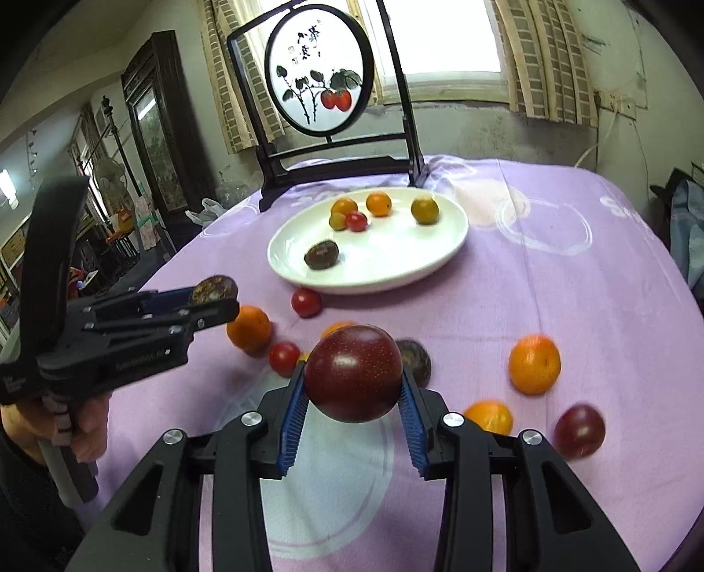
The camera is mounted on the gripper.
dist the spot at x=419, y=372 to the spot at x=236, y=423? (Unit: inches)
5.6 in.

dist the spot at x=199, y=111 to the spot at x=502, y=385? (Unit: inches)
73.0 in.

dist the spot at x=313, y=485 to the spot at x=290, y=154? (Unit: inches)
23.7 in.

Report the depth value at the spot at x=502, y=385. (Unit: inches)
7.0 in.

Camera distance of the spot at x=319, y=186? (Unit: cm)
56.9 cm.

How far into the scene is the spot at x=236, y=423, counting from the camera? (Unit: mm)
72 mm.

